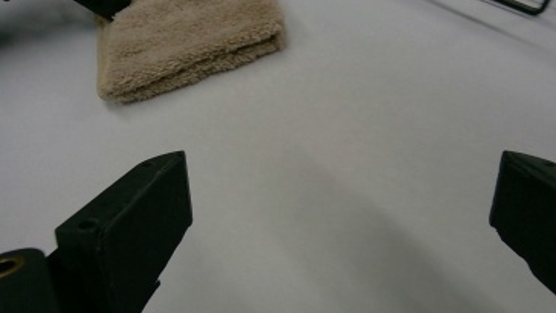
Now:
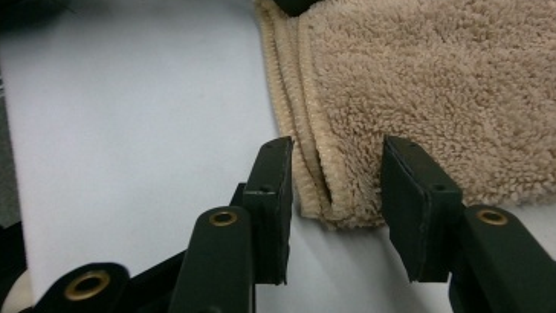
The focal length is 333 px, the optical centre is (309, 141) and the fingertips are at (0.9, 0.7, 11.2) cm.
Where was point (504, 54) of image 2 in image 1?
[210, 7]
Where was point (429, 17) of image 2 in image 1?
[171, 0]
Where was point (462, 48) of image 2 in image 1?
[189, 10]
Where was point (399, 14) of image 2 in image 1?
[158, 2]
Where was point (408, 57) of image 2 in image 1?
[162, 21]
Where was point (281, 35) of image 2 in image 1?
[105, 31]
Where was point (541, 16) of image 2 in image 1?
out of view
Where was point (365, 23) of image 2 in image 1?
[140, 11]
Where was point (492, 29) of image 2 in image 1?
out of view
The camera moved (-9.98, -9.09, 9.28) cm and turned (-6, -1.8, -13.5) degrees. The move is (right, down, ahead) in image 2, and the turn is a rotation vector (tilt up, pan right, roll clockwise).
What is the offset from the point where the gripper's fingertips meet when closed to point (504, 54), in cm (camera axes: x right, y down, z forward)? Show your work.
In image 1: (210, 7)
Lens distortion: small
Without the rotation = (210, 7) rotated by (6, 1.8, 13.5) degrees = (256, -54)
Disparity in x = 256 - 504 = -248 px
Pixels from centre = 256 - 309 = -53 px
Depth = (focal length * move right - pixels from centre * move ahead) / disparity = (333 * (-9.98) - (-53) * 9.28) / (-248) = (-3323.34 - (-491.84)) / (-248) = -2831.5 / (-248) = 11.4 cm
Right of the camera = (x - centre x) * depth / focal length = (504 - 309) * 11.4 / 333 = 6.7 cm
Down from the camera = (y - centre y) * depth / focal length = (54 - 141) * 11.4 / 333 = -3.0 cm
From the fingertips = (right, down, depth) - fingertips = (6.7, -3.0, 11.4) - (0.9, 0.7, 11.2) = (5.8, -3.7, 0.2) cm
If I closed now, would that point be between the fingertips? no
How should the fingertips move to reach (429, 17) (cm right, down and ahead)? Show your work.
In image 1: (171, 0)
Lens distortion: small
Without the rotation = (171, 0) rotated by (6, 1.8, 13.5) degrees = (218, -70)
Disparity in x = 218 - 429 = -211 px
Pixels from centre = 218 - 309 = -91 px
Depth = (focal length * move right - pixels from centre * move ahead) / disparity = (333 * (-9.98) - (-91) * 9.28) / (-211) = (-3323.34 - (-844.48)) / (-211) = -2478.86 / (-211) = 11.7 cm
Right of the camera = (x - centre x) * depth / focal length = (429 - 309) * 11.7 / 333 = 4.2 cm
Down from the camera = (y - centre y) * depth / focal length = (17 - 141) * 11.7 / 333 = -4.4 cm
From the fingertips = (right, down, depth) - fingertips = (4.2, -4.4, 11.7) - (0.9, 0.7, 11.2) = (3.3, -5.1, 0.5) cm
If I closed now, would that point be between the fingertips? no
